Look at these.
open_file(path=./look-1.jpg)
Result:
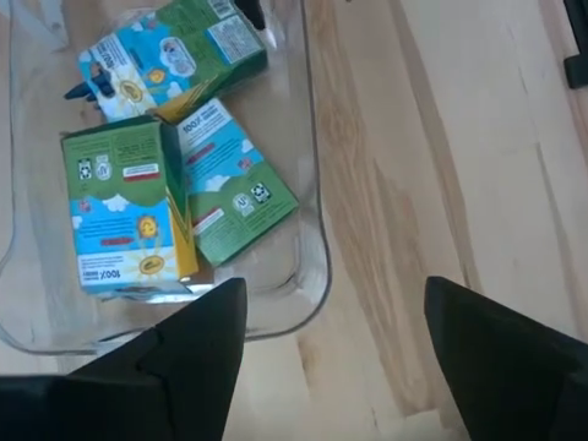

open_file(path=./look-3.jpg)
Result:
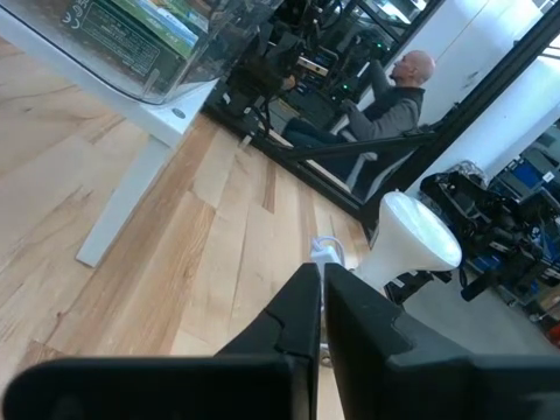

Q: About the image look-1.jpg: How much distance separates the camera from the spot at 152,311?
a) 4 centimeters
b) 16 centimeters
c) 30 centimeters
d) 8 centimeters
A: c)
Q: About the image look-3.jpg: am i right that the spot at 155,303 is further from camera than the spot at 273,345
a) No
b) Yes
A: b)
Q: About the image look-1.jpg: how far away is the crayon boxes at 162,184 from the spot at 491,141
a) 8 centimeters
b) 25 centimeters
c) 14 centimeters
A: b)
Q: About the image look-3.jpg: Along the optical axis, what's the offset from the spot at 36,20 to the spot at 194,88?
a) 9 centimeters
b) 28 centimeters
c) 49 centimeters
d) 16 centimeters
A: a)
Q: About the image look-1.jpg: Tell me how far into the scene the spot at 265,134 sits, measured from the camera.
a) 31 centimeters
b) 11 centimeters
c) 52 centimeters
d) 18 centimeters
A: a)
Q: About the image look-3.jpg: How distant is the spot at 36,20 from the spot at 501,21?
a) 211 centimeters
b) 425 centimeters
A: b)
